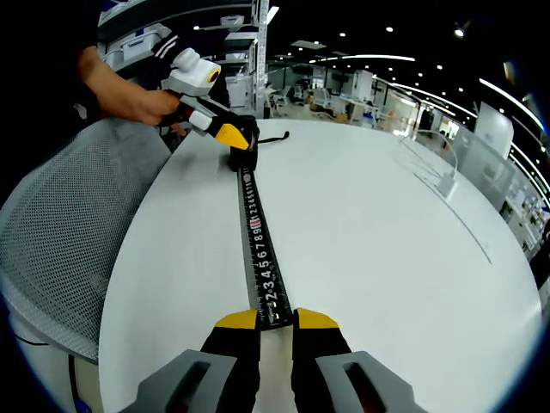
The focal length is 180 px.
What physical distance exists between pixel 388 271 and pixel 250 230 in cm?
15.0

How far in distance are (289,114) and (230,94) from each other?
3.029 meters

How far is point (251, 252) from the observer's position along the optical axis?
0.524 ft

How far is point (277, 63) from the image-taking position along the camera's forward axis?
12.366 ft

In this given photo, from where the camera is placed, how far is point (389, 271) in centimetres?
15.8

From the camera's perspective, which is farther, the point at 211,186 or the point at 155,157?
the point at 155,157

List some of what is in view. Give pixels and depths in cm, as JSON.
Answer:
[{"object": "case", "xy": [241, 158], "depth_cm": 26.7}, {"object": "blade", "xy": [256, 242], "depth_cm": 16.8}]

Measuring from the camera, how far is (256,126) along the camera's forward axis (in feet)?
0.855

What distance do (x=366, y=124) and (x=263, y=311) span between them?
4.663m

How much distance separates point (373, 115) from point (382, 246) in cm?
476.9

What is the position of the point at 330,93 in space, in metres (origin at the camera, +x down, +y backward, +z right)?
(-3.366, -3.841, 1.419)

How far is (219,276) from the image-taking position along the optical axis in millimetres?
148

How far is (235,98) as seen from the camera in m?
1.042

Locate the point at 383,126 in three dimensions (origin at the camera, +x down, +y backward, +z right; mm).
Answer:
(-2344, -3577, 2685)

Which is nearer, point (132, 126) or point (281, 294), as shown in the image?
point (281, 294)

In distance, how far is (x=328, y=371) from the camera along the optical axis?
0.045 meters

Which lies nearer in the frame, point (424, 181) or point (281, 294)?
point (281, 294)

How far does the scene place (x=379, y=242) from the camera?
187 millimetres
